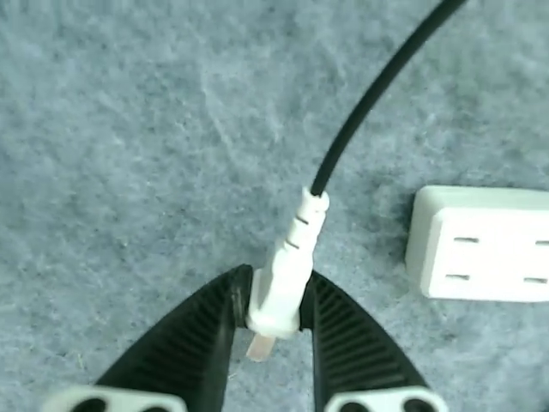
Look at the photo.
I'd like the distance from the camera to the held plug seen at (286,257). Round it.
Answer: About 11 centimeters
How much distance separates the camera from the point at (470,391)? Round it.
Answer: About 15 centimeters
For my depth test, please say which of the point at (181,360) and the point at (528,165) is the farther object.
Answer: The point at (528,165)
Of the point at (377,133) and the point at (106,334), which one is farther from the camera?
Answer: The point at (106,334)
